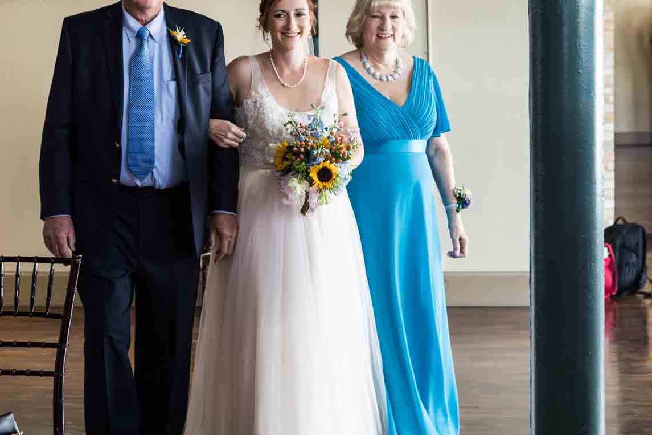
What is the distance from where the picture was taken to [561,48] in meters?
2.47

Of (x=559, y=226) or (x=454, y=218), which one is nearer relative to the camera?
(x=559, y=226)

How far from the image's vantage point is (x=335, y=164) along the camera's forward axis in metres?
3.79

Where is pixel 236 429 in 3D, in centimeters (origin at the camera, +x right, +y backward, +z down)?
(-33, -397, 77)

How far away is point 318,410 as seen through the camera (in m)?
3.79

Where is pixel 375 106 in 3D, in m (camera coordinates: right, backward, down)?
(0.20, -4.29, -0.44)

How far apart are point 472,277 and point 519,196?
642 millimetres

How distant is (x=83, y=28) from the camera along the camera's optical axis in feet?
12.2

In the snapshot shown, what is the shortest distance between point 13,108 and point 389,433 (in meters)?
4.38

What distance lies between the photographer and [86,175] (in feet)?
12.2

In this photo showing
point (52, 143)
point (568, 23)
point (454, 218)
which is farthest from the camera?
point (454, 218)

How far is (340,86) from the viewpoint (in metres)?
4.11

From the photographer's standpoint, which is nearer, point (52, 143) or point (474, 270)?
point (52, 143)

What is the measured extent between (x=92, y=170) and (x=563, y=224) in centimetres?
182

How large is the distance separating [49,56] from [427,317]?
4216mm

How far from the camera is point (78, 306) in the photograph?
7679mm

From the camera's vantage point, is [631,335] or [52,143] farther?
[631,335]

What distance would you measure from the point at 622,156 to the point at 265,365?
16462mm

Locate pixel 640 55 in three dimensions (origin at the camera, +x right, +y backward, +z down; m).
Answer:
(6.25, -21.81, -3.24)

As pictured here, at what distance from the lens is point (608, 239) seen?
788 centimetres

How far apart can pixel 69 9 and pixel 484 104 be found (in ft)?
9.63

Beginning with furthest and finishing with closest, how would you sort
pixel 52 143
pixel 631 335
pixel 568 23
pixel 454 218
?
pixel 631 335
pixel 454 218
pixel 52 143
pixel 568 23

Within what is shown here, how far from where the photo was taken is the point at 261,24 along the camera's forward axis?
404 cm
